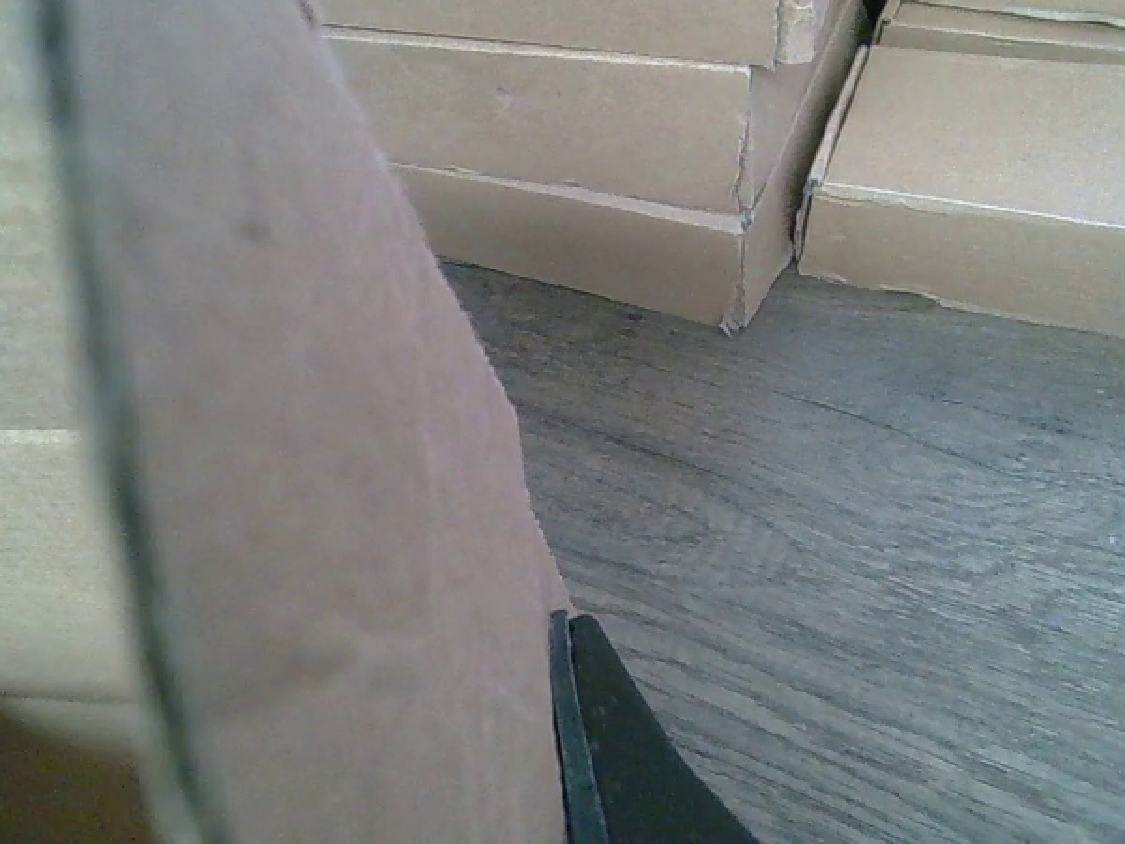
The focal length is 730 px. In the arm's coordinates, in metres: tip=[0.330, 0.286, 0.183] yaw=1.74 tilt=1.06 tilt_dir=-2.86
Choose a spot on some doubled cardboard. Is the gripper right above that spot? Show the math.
Doubled cardboard: at (912, 25)
Where the gripper would land: (639, 800)
Error right in the picture ≈ 0.153 m
Error up in the picture ≈ 0.304 m
Picture right, in the arm's axes = (cos(yaw), sin(yaw)) = (cos(1.74), sin(1.74)) = (-0.168, 0.986)
Picture up, in the arm's axes = (-sin(yaw), cos(yaw)) = (-0.986, -0.168)
Move = error right × picture right + error up × picture up = 0.153 × (-0.168, 0.986) + 0.304 × (-0.986, -0.168) = (-0.325, 0.100) m
New position = tip + move = (0.330, 0.286) + (-0.325, 0.100) = (0.005, 0.386) m
Distance to move = √((-0.325)² + 0.100²) = 0.340 m
Lined up (within 0.02 m)? 0.340 ≥ 0.02, so no
